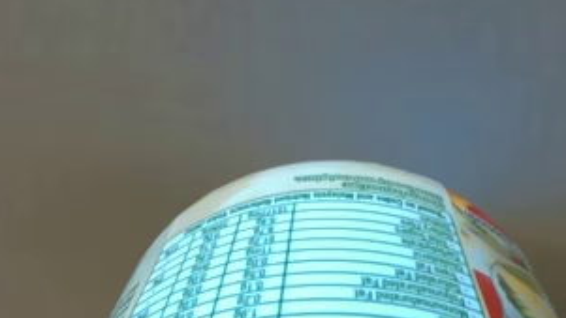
Q1. Give me the depth of pixel [307, 198]. (in millimetres) Number only.
A1. 88

Q2. Give me the depth of pixel [100, 303]. (in millimetres) Number only.
A2. 305

Q3. Give me the depth of pixel [548, 53]. (in millimetres) Number only.
A3. 179

Q4. Give me the depth of pixel [440, 155]. (in millimetres) Number only.
A4. 209

Q5. Give me the depth of pixel [70, 305]. (in millimetres) Number only.
A5. 311

Q6. Give me the depth of pixel [6, 207]. (in millimetres) Number only.
A6. 280

Q7. Would pixel [484, 202] be more than 100 millimetres from the camera in this shot? Write 1 for yes and 0 for no.
A7. 1

